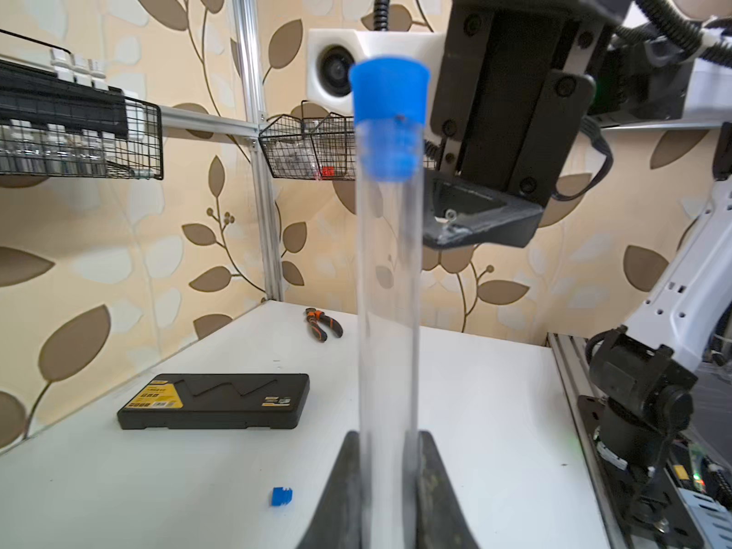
closer to camera: the black case at column 214, row 402 or pixel column 522, row 277? Use a full sentence.

Of the black case at column 214, row 402 and pixel column 522, row 277, the camera is closer to the black case at column 214, row 402.

Guess how far pixel column 297, row 26 is from the lens. Answer in a sentence.

The camera's distance to pixel column 297, row 26 comes out to 28.2 inches.

Verify: pixel column 158, row 262 has smaller depth from the camera than pixel column 478, row 479.

no

